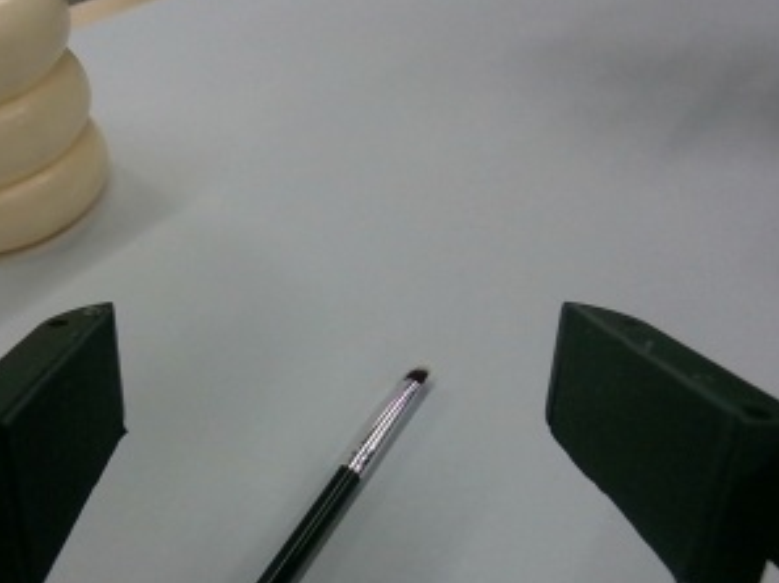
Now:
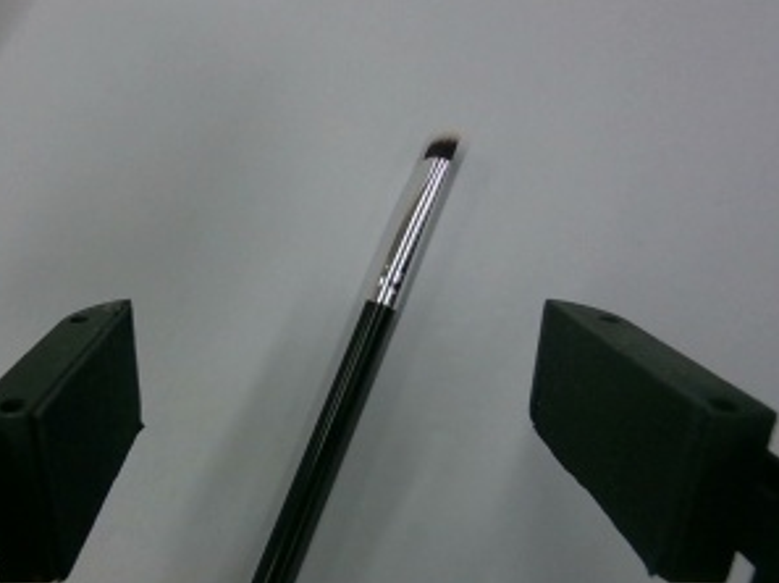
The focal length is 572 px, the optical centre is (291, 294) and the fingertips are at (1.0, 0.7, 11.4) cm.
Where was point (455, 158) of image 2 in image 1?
[425, 384]
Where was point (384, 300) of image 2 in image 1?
[354, 467]
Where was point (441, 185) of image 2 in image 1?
[411, 400]
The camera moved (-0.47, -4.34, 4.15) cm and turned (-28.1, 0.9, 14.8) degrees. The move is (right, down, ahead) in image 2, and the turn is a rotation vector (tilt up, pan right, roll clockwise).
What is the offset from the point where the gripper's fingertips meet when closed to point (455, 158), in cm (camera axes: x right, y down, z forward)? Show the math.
Same point in image 1: (425, 384)
Lens distortion: small
Corrected for the turn = (425, 384) rotated by (28.1, -0.9, -14.8) degrees = (405, 59)
Shift in y = 59 − 158 = -99 px
Pixels from centre = 59 − 294 = -235 px
Depth = (focal length × move down − pixels from centre × move ahead) ÷ shift = (572 × (-4.34) − (-235) × 4.15) ÷ (-99) = (-2482.48 − (-975.25)) ÷ (-99) = -1507.23 ÷ (-99) = 15.2 cm
Right of the camera = (x − centre x) × depth ÷ focal length = (455 − 291) × 15.2 ÷ 572 = 4.4 cm
Down from the camera = (y − centre y) × depth ÷ focal length = (158 − 294) × 15.2 ÷ 572 = -3.6 cm
From the fingertips = (right, down, depth) − fingertips = (4.4, -3.6, 15.2) − (1.0, 0.7, 11.4) = (3.4, -4.3, 3.8) cm
Between the fingers? no
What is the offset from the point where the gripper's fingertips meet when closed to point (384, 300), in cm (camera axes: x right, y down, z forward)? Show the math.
Same point in image 1: (354, 467)
Lens distortion: small
Corrected for the turn = (354, 467) rotated by (28.1, -0.9, -14.8) degrees = (349, 163)
Shift in y = 163 − 300 = -137 px
Pixels from centre = 163 − 294 = -131 px
Depth = (focal length × move down − pixels from centre × move ahead) ÷ shift = (572 × (-4.34) − (-131) × 4.15) ÷ (-137) = (-2482.48 − (-543.65)) ÷ (-137) = -1938.83 ÷ (-137) = 14.2 cm
Right of the camera = (x − centre x) × depth ÷ focal length = (384 − 291) × 14.2 ÷ 572 = 2.3 cm
Down from the camera = (y − centre y) × depth ÷ focal length = (300 − 294) × 14.2 ÷ 572 = 0.1 cm
From the fingertips = (right, down, depth) − fingertips = (2.3, 0.1, 14.2) − (1.0, 0.7, 11.4) = (1.3, -0.6, 2.8) cm
Between the fingers? no
